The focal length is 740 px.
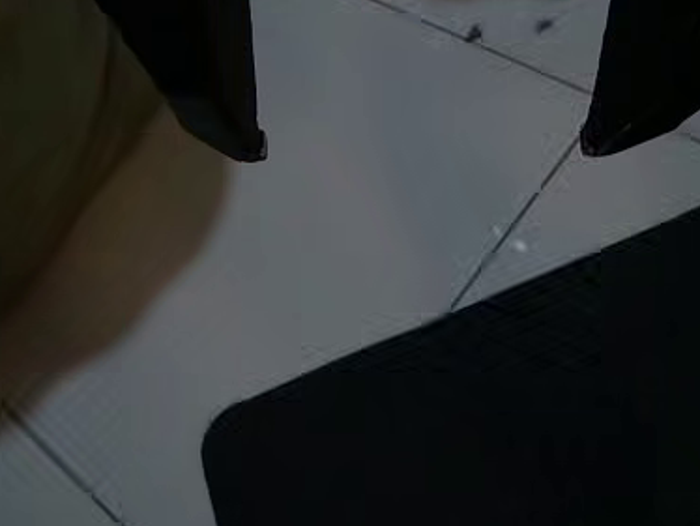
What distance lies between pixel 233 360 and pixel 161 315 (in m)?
0.09

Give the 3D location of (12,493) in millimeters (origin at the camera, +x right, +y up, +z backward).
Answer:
(-287, -196, -642)

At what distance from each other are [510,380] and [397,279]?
0.431 ft

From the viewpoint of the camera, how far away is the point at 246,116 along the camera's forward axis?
0.10 meters

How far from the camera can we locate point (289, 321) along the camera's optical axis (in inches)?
26.00

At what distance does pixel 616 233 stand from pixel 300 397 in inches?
11.94

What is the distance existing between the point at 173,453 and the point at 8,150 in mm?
275

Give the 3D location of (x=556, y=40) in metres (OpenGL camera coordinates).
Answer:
(0.211, 0.227, -0.747)

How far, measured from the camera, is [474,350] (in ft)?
2.01

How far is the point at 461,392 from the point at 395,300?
3.90 inches

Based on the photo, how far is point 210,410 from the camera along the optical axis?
0.64m

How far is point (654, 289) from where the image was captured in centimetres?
60.5

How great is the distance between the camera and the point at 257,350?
653 millimetres

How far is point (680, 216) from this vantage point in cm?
63.0

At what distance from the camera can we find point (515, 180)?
68.1 centimetres

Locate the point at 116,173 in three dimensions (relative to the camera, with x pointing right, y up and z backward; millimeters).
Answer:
(-244, 94, -781)

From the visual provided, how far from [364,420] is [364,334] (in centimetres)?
7.5

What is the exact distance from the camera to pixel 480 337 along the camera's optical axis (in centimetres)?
61.7

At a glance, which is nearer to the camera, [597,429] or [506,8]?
[597,429]
